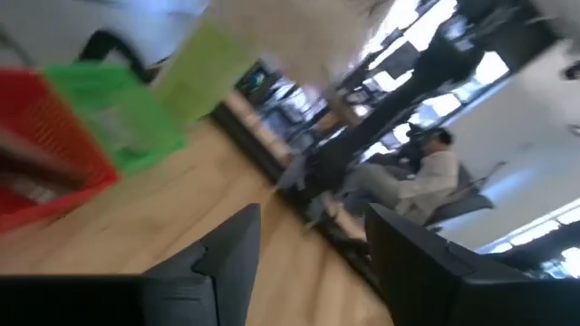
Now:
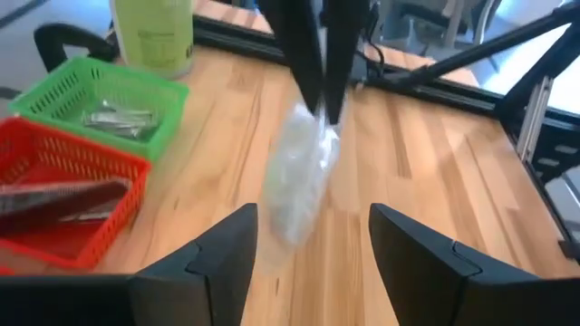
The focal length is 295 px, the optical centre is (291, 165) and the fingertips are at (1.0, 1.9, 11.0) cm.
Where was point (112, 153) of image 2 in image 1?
[93, 150]
